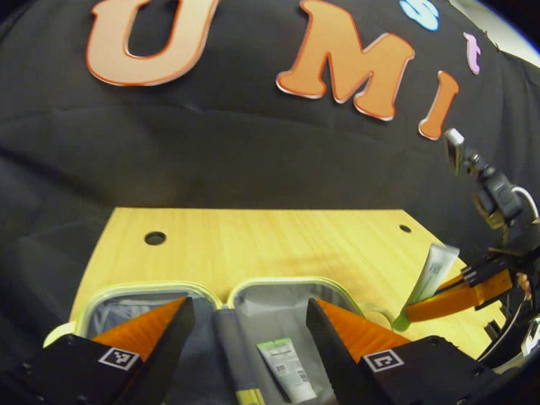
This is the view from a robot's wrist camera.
Okay, point x=390, y=343 versus point x=232, y=38: which one's closer to the camera?
point x=390, y=343

Work out how far point x=281, y=41 is from point x=312, y=92.
6.0 inches

I'd like the distance from the camera to point x=312, y=92.
18.0 inches

